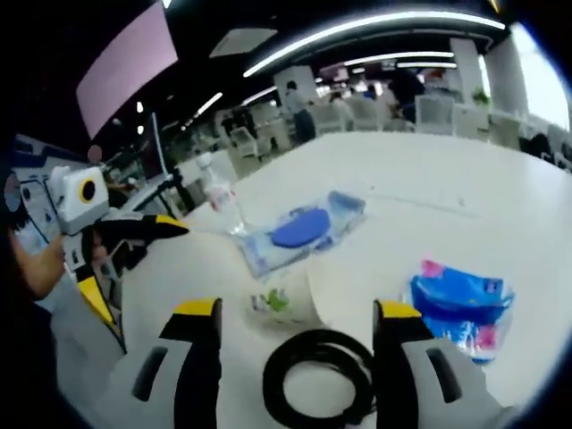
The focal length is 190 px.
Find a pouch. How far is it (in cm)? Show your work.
Position in the image: (304, 231)
Edge pixels: (246, 259), (365, 203)
Apparent size = sqrt((365 - 246)**2 + (259 - 203)**2) = 132 px
Actual size ~ 21.4 cm
Depth = focal length * actual size / apparent size = 190 * 21.4 / 132 = 30.8 cm
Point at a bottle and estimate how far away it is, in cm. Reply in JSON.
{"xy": [219, 191], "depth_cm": 33.8}
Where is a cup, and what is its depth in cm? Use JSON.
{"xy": [288, 300], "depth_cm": 16.0}
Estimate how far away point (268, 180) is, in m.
0.60
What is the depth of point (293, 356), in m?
0.15
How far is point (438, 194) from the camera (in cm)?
29.5
